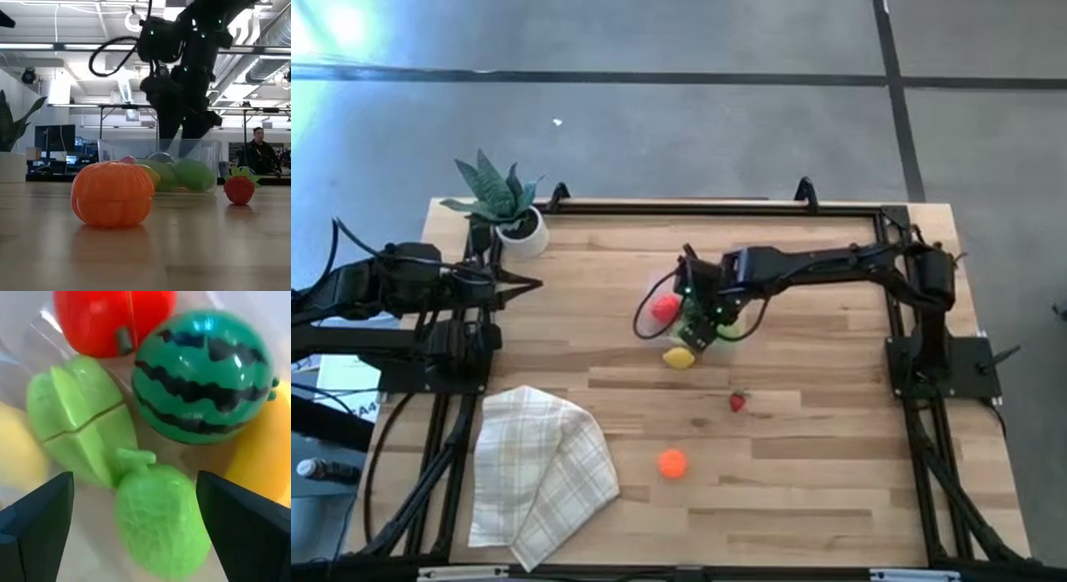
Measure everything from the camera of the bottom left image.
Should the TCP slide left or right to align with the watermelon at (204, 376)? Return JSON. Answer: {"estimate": "right"}
